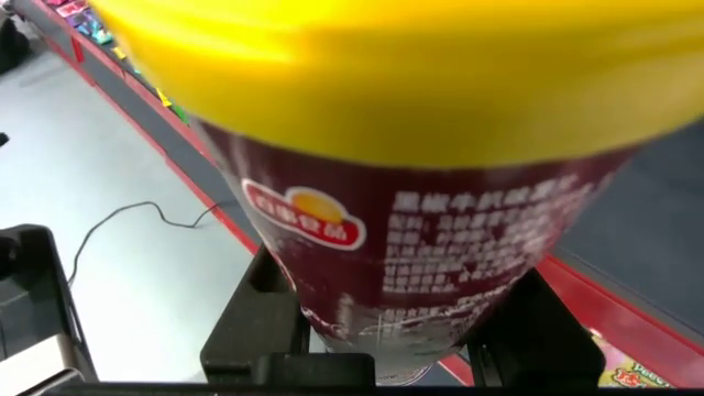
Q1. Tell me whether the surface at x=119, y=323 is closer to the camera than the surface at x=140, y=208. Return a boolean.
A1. True

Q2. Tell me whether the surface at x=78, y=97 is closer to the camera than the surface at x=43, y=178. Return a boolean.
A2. False

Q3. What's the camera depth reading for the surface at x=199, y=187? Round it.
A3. 5 ft.

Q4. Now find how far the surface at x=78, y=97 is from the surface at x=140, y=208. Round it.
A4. 3 ft.

